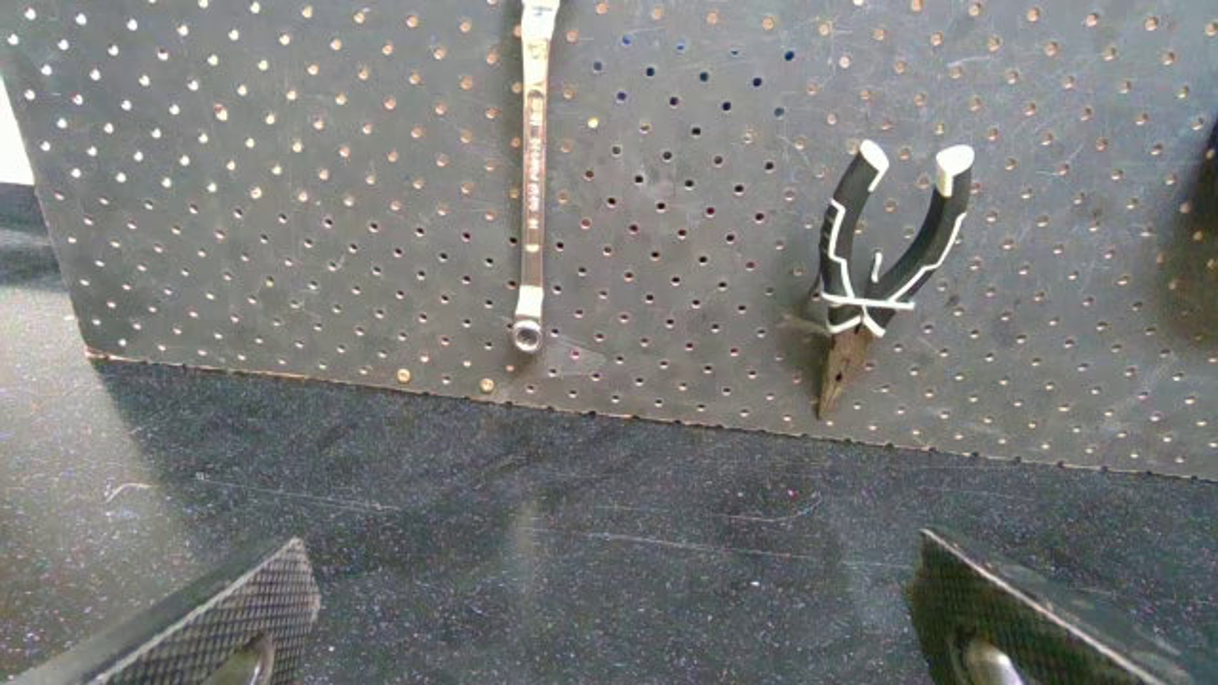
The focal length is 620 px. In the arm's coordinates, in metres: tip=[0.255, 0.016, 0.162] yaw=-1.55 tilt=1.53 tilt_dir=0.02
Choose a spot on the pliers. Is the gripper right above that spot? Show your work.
Pliers: at (916, 265)
Going straight down, the gripper lands: below the picture
Offset right in the picture ≈ 0.136 m
Offset up in the picture ≈ 0.207 m
Picture right, in the arm's axes = (cos(yaw), sin(yaw)) = (cos(-1.55), sin(-1.55)) = (0.021, -1.000)
Picture up, in the arm's axes = (-sin(yaw), cos(yaw)) = (1.000, 0.021)
Move = offset right × picture right + offset up × picture up = 0.136 × (0.021, -1.000) + 0.207 × (1.000, 0.021) = (0.210, -0.132) m
Target = tip + move = (0.255, 0.016) + (0.210, -0.132) = (0.465, -0.116) m
Length of the move = √(0.210² + (-0.132)²) = 0.248 m
Lined up (within 0.02 m)? 0.248 ≥ 0.02, so no
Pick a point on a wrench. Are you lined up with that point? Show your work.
Wrench: at (537, 174)
Going straight down, the gripper lands: below the picture
Offset right in the picture ≈ -0.046 m
Offset up in the picture ≈ 0.249 m
Picture right, in the arm's axes = (cos(yaw), sin(yaw)) = (cos(-1.55), sin(-1.55)) = (0.021, -1.000)
Picture up, in the arm's axes = (-sin(yaw), cos(yaw)) = (1.000, 0.021)
Move = offset right × picture right + offset up × picture up = -0.046 × (0.021, -1.000) + 0.249 × (1.000, 0.021) = (0.248, 0.051) m
Target = tip + move = (0.255, 0.016) + (0.248, 0.051) = (0.503, 0.067) m
Length of the move = √(0.248² + 0.051²) = 0.253 m
Lined up (within 0.02 m)? 0.253 ≥ 0.02, so no
